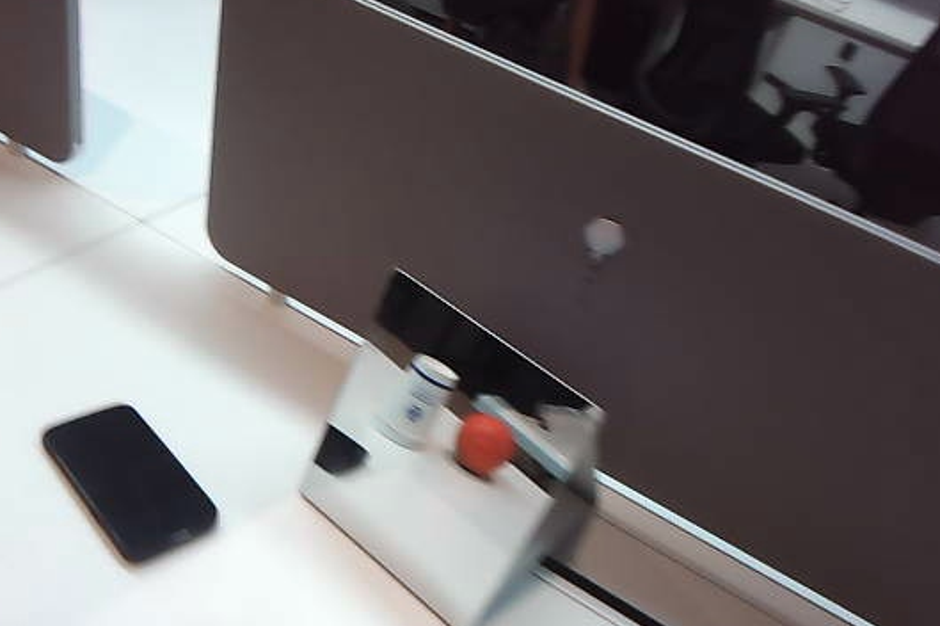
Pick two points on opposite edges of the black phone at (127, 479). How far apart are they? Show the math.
True span: about 8.0 cm
Edge pixels: (89, 508), (168, 450)
Span in the image = sqrt((168 - 89)^2 + (508 - 450)^2) = 98 px
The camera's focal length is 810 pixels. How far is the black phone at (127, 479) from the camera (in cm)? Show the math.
Depth = focal length * true span / span in the image = 810 * 8.0 / 98 = 66.1 cm
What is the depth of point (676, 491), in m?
0.776
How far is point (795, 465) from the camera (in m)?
0.699
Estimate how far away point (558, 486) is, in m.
0.579
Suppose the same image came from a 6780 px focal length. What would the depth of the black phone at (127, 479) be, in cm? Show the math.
Depth = focal length * true span / span in the image = 6780 * 8.0 / 98 = 553.5 cm
